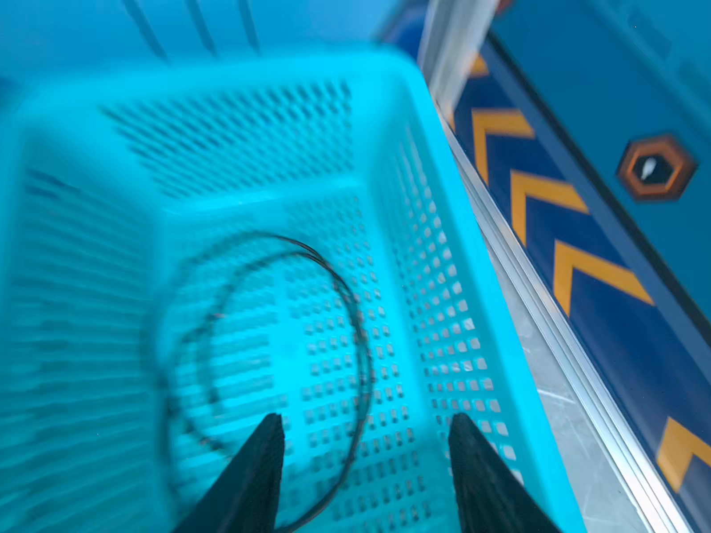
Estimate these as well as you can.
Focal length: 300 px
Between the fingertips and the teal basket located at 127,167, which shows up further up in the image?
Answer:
the teal basket located at 127,167
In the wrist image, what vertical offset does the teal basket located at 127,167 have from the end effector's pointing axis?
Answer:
up by 4.4 cm
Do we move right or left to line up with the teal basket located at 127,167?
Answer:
left
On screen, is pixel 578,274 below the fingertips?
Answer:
no
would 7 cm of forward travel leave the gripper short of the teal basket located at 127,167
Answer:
yes
